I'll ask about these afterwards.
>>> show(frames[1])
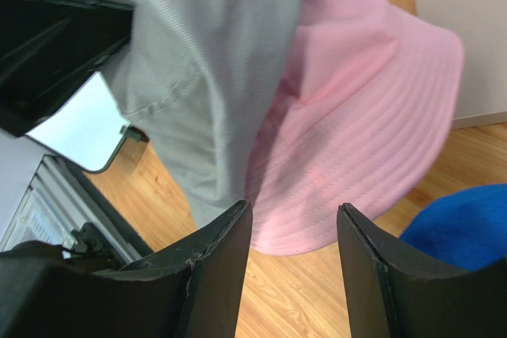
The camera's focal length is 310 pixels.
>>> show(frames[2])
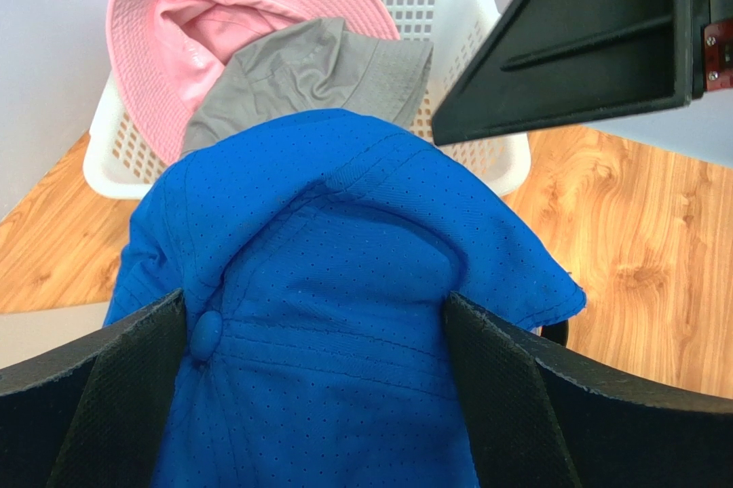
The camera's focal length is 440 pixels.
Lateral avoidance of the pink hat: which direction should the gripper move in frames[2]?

Right

